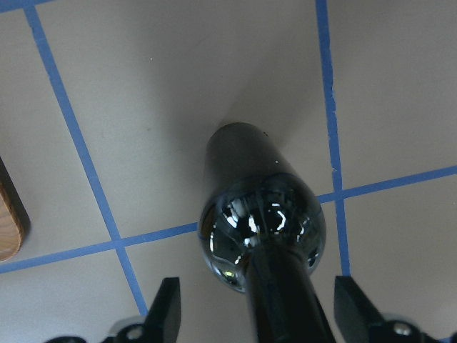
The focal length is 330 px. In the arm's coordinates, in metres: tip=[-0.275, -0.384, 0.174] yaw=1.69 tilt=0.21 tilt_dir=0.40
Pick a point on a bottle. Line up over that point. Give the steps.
Bottle: at (260, 229)
Going straight down, the gripper lands at: (232, 173)
Error right in the image ~ 0.004 m
Error up in the image ~ 0.027 m (as if seen from straight overhead; perspective puts the point's pixel below the landing spot)
Image right, in the arm's axes = (cos(yaw), sin(yaw)) = (cos(1.69), sin(1.69)) = (-0.119, 0.993)
Image up, in the arm's axes = (-sin(yaw), cos(yaw)) = (-0.993, -0.119)
Move = error right * image right + error up * image up = 0.004 * (-0.119, 0.993) + 0.027 * (-0.993, -0.119) = (-0.027, 0.001) m
Goal = tip + move = (-0.275, -0.384) + (-0.027, 0.001) = (-0.302, -0.383) m
Length of the move = sqrt((-0.027)**2 + 0.001**2) = 0.027 m
Lined up to begin with (within 0.02 m)? 0.027 >= 0.02, so no
